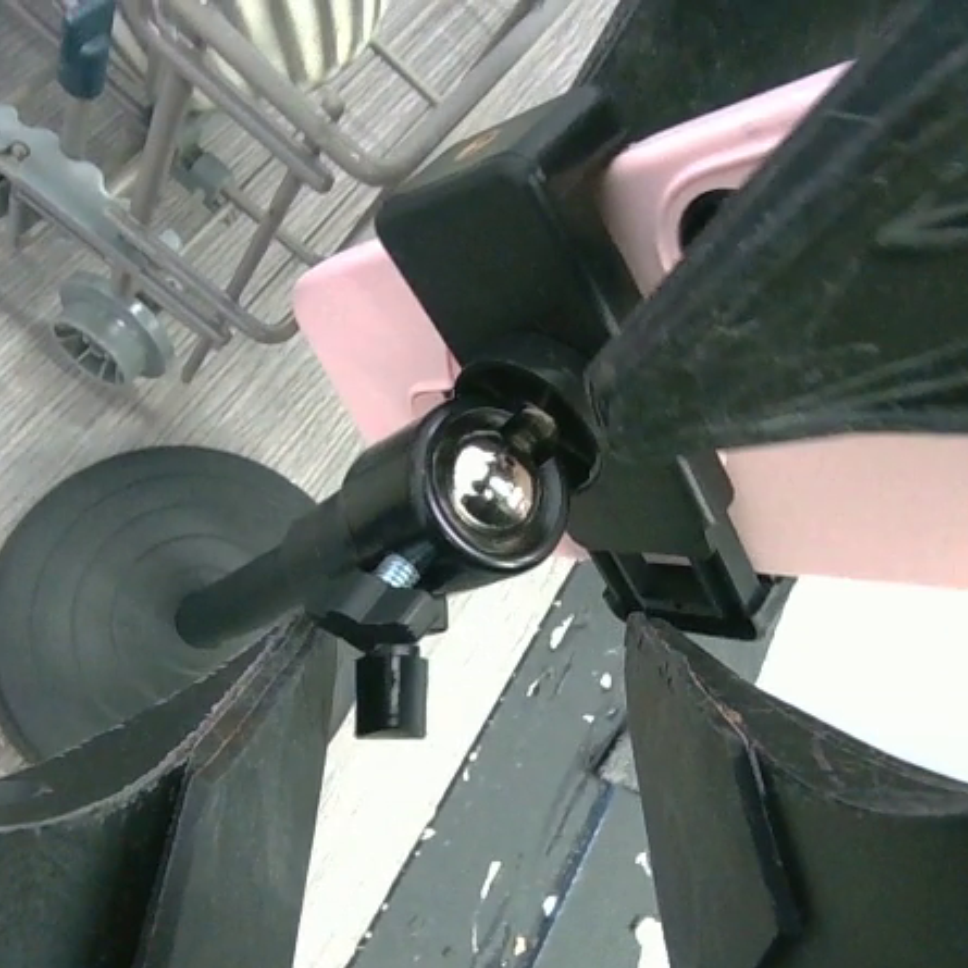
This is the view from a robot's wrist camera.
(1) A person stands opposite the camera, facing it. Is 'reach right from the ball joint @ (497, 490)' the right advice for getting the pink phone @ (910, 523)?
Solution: No.
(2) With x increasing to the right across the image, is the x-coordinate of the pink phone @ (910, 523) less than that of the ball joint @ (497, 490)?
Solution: No.
